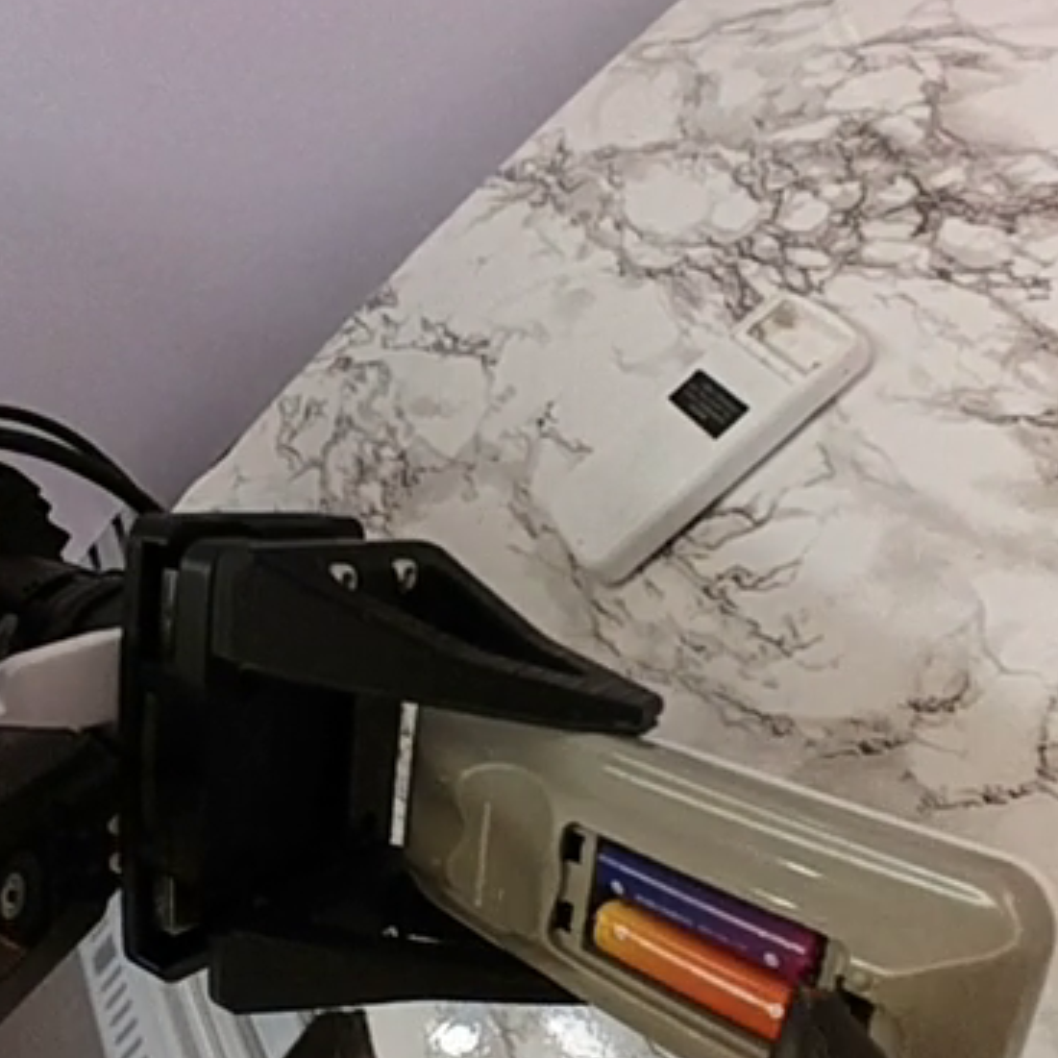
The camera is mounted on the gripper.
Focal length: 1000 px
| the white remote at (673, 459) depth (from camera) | 35.6 cm |
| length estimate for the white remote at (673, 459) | 13.2 cm |
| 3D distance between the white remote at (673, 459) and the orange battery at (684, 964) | 23.6 cm |
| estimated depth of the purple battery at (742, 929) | 13.4 cm |
